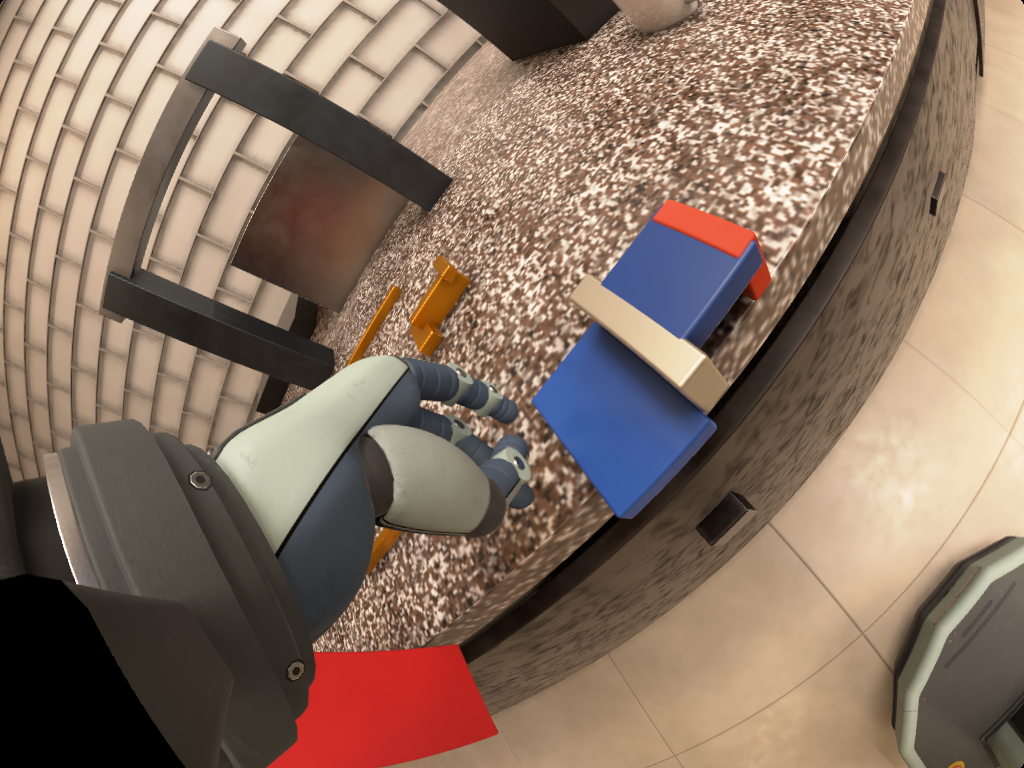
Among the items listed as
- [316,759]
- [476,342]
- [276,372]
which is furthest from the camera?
[276,372]

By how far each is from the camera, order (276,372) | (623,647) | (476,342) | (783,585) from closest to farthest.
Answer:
(476,342)
(276,372)
(783,585)
(623,647)

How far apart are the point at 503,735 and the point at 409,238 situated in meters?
1.611

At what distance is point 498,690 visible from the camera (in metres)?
0.518

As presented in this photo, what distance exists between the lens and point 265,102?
32.0 cm

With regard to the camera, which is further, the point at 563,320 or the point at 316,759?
the point at 563,320

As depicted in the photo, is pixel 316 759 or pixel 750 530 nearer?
pixel 316 759

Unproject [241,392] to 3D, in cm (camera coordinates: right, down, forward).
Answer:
(-112.1, 3.5, 132.1)

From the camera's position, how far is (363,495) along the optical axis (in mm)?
68

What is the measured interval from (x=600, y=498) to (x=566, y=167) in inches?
10.96

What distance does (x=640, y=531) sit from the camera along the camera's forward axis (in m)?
0.245

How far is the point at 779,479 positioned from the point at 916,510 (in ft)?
1.931

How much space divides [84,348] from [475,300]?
5.764 ft

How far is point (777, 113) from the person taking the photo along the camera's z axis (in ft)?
0.538

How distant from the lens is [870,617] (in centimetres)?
48.3

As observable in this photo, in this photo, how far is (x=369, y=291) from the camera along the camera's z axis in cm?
58.5

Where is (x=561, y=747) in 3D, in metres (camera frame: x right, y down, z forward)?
(0.164, 1.202, 0.860)

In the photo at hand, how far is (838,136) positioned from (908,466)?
2.972 ft

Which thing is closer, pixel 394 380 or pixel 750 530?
pixel 394 380

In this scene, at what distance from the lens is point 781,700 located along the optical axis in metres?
0.541

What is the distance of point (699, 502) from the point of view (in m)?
0.274

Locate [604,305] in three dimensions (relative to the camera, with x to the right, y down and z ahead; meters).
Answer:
(0.041, -0.035, 0.166)

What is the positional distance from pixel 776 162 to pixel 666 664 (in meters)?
1.130
